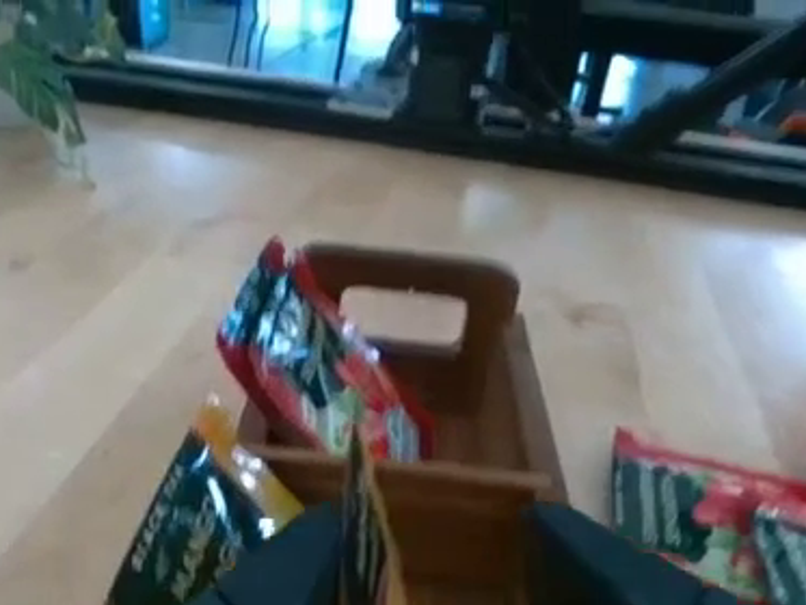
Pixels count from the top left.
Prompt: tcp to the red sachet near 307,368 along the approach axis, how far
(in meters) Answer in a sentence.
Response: Measured along the approach axis, the fingertips are short of the red sachet near 307,368 by 0.077 meters.

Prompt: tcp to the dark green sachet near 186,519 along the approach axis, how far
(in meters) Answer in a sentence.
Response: Measured along the approach axis, the fingertips are short of the dark green sachet near 186,519 by 0.015 meters.

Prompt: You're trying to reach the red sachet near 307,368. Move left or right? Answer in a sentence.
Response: Aligning the TCP with the red sachet near 307,368 requires a shift to the left.

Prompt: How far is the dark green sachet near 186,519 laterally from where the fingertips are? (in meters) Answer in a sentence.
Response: With respect to the gripper tips, the lateral displacement of the dark green sachet near 186,519 is 0.042 meters to the left.

